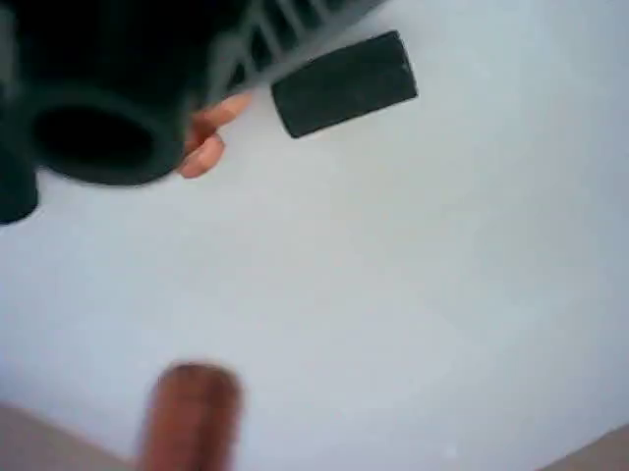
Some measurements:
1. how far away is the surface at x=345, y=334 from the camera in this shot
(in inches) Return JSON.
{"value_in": 6.8}
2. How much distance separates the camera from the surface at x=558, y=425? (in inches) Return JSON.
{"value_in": 6.9}
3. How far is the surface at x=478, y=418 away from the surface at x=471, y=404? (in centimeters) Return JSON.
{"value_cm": 0.6}
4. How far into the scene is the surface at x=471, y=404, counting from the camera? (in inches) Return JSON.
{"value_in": 7.1}
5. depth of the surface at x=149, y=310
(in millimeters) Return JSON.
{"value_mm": 165}
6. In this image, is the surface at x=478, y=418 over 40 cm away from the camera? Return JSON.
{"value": false}
